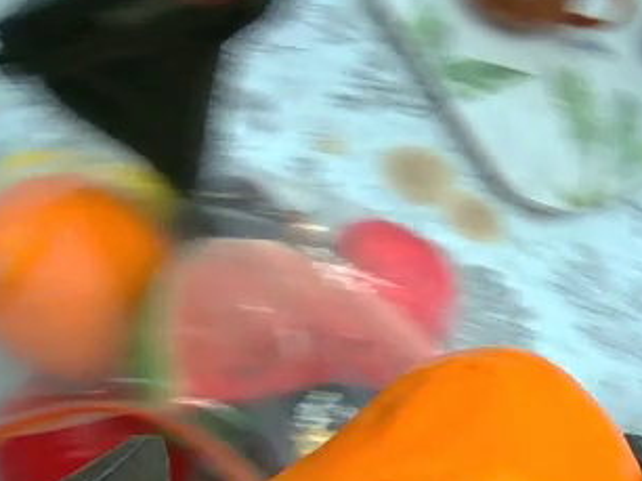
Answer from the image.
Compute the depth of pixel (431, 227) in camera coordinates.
45.5 centimetres
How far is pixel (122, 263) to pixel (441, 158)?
24.4 centimetres
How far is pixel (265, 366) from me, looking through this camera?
26.5 centimetres
